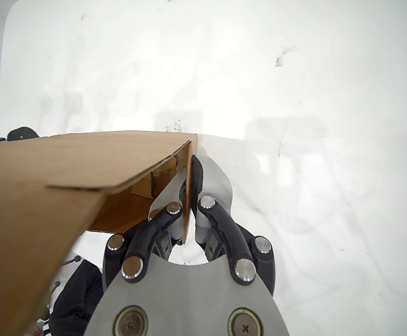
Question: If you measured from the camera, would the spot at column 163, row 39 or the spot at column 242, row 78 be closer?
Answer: spot at column 242, row 78

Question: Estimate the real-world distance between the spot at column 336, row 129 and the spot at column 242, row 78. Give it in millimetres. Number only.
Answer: 106

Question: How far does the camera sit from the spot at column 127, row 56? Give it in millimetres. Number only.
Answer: 212

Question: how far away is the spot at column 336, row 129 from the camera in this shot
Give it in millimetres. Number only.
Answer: 135

